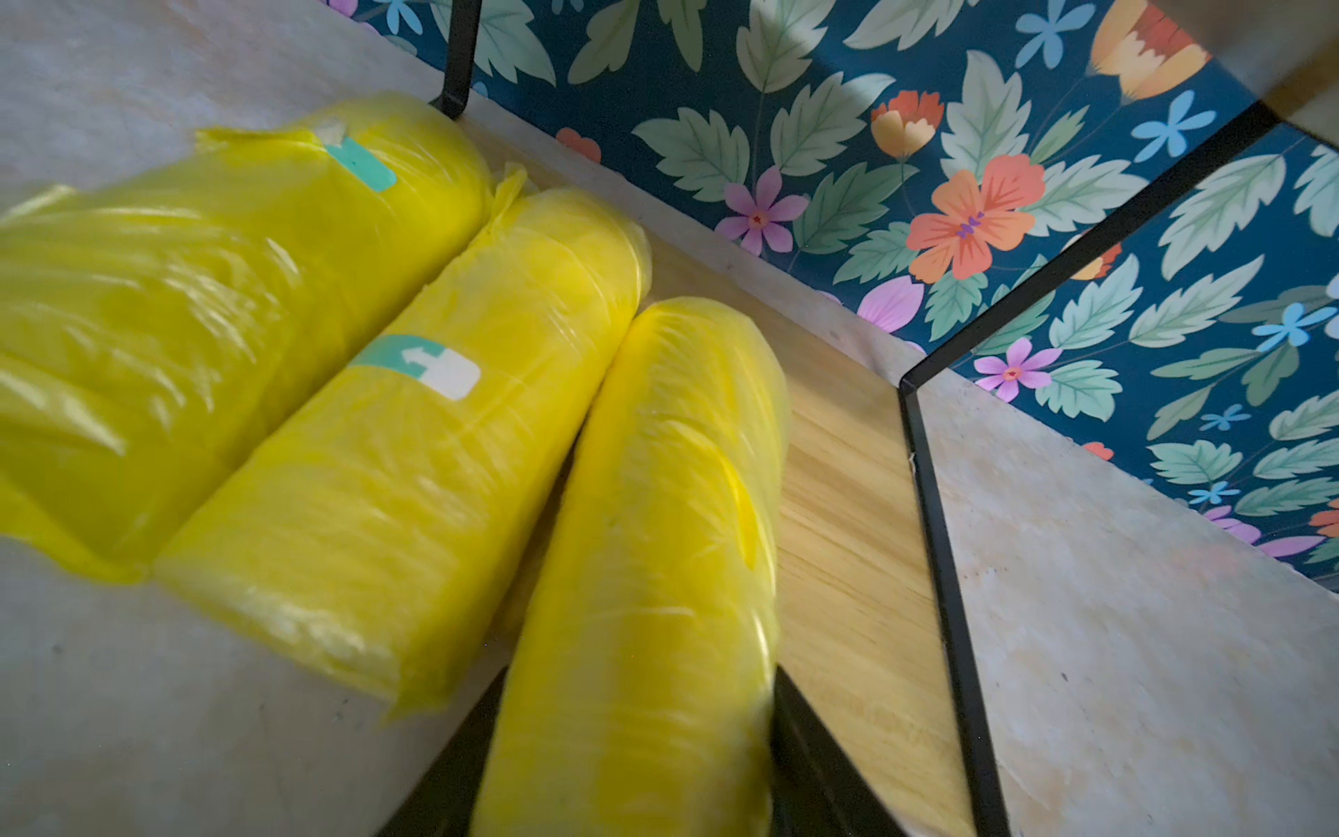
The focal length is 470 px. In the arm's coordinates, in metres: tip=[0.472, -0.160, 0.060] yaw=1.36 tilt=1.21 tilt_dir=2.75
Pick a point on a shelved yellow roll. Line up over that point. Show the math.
Shelved yellow roll: at (690, 478)
Where the gripper would land: (647, 685)
Error right in the picture ≈ -0.003 m
Error up in the picture ≈ 0.030 m
Picture right, in the arm's axes = (cos(yaw), sin(yaw)) = (cos(1.36), sin(1.36)) = (0.209, 0.978)
Picture up, in the arm's axes = (-sin(yaw), cos(yaw)) = (-0.978, 0.209)
Move = error right × picture right + error up × picture up = -0.003 × (0.209, 0.978) + 0.030 × (-0.978, 0.209) = (-0.030, 0.003) m
Target = tip + move = (0.472, -0.160) + (-0.030, 0.003) = (0.442, -0.157) m
Length of the move = √((-0.030)² + 0.003²) = 0.030 m
Already lined up (within 0.02 m)? 0.030 ≥ 0.02, so no
